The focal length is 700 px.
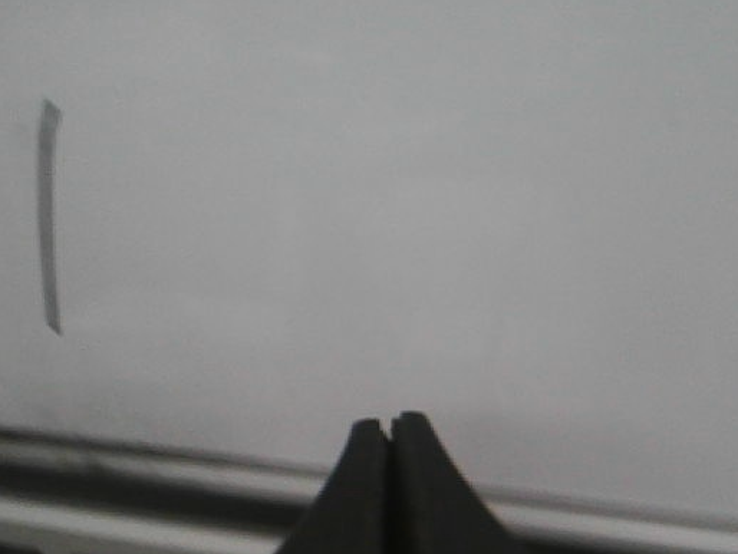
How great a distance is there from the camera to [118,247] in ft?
0.929

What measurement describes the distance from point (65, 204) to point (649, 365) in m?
0.227

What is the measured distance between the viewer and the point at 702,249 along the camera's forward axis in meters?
0.212

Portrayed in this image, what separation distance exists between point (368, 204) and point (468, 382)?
74mm

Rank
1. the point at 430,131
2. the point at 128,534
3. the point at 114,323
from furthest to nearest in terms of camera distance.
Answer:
the point at 128,534
the point at 114,323
the point at 430,131

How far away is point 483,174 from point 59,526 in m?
0.276

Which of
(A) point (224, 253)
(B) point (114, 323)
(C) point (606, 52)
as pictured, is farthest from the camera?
(B) point (114, 323)

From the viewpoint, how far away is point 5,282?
30.9 cm

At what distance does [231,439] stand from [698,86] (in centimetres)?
22.0

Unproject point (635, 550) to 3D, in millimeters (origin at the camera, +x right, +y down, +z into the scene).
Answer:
(97, 99, 253)

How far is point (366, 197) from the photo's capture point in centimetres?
24.2

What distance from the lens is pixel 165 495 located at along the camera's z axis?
1.076 feet

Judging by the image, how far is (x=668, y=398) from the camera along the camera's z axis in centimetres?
23.2

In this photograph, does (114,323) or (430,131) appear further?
(114,323)

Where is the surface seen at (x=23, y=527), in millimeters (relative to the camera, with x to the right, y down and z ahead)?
(-172, 125, 361)

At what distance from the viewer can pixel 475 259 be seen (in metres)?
0.237

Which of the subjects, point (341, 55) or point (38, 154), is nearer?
point (341, 55)

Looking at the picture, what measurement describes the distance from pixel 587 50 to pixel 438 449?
149 millimetres

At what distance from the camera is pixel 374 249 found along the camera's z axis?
24.8 centimetres

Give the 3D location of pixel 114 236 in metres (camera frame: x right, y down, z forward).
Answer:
(-0.100, -0.016, 0.282)

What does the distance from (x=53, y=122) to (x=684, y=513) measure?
0.271 metres

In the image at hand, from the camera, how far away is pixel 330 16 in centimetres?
22.5

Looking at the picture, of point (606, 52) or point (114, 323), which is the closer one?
point (606, 52)
